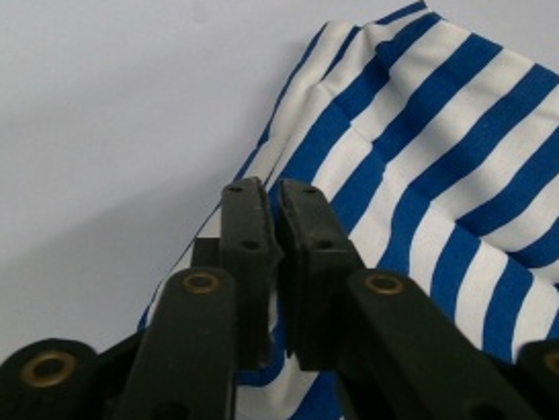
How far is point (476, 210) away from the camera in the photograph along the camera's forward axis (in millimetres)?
164

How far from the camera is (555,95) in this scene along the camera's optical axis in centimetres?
15.2

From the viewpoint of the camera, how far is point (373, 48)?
0.160m

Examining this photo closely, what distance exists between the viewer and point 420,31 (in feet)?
0.505

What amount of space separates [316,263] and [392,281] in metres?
0.013

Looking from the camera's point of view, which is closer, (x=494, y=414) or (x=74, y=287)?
(x=494, y=414)

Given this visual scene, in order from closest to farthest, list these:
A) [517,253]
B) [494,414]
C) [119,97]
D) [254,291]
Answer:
[494,414]
[254,291]
[119,97]
[517,253]

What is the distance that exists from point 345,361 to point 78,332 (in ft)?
0.261

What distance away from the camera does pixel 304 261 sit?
0.269 feet

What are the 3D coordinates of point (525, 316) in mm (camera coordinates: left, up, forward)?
(-86, -37, 163)

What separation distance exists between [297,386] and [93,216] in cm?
7.6

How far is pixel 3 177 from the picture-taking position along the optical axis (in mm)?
124

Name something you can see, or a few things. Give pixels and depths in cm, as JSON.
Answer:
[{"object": "fabric", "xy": [461, 164], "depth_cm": 15.8}]

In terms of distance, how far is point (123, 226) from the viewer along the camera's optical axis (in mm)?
132

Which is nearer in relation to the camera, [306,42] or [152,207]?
[152,207]

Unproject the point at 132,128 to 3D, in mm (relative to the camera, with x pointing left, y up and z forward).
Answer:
(48, 27, 141)

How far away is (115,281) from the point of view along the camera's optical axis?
12.6 centimetres

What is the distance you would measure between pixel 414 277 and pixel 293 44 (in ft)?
0.312
